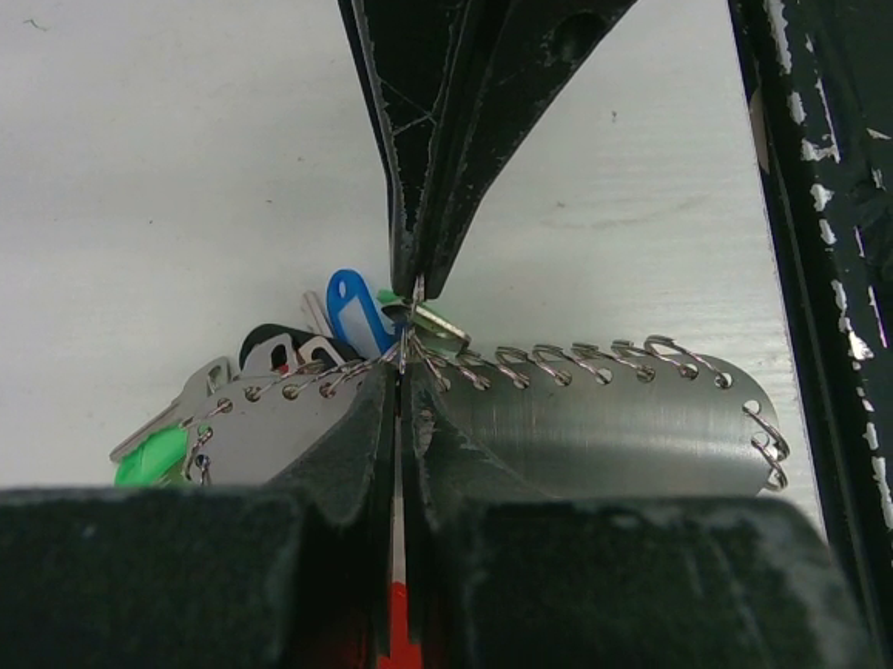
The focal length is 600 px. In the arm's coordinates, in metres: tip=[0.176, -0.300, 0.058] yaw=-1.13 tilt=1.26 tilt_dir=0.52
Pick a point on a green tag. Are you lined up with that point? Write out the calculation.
Green tag: at (150, 461)
Where the gripper would land, going straight down: (435, 409)
Error right in the image ~ -0.095 m
Error up in the image ~ -0.015 m
Image right, in the arm's axes = (cos(yaw), sin(yaw)) = (cos(-1.13), sin(-1.13)) = (0.427, -0.904)
Image up, in the arm's axes = (-sin(yaw), cos(yaw)) = (0.904, 0.427)
Move = error right * image right + error up * image up = -0.095 * (0.427, -0.904) + (-0.015) * (0.904, 0.427) = (-0.054, 0.079) m
New position = tip + move = (0.176, -0.300) + (-0.054, 0.079) = (0.122, -0.221) m
Length of the move = sqrt((-0.054)**2 + 0.079**2) = 0.096 m
Lined up (within 0.02 m)? 0.096 >= 0.02, so no
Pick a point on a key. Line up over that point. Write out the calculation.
Key: at (212, 372)
Where the gripper would land, going straight down: (435, 409)
Error right in the image ~ -0.077 m
Error up in the image ~ 0.015 m
Image right, in the arm's axes = (cos(yaw), sin(yaw)) = (cos(-1.13), sin(-1.13)) = (0.427, -0.904)
Image up, in the arm's axes = (-sin(yaw), cos(yaw)) = (0.904, 0.427)
Move = error right * image right + error up * image up = -0.077 * (0.427, -0.904) + 0.015 * (0.904, 0.427) = (-0.019, 0.076) m
New position = tip + move = (0.176, -0.300) + (-0.019, 0.076) = (0.157, -0.224) m
Length of the move = sqrt((-0.019)**2 + 0.076**2) = 0.078 m
Lined up to begin with (within 0.02 m)? 0.078 >= 0.02, so no
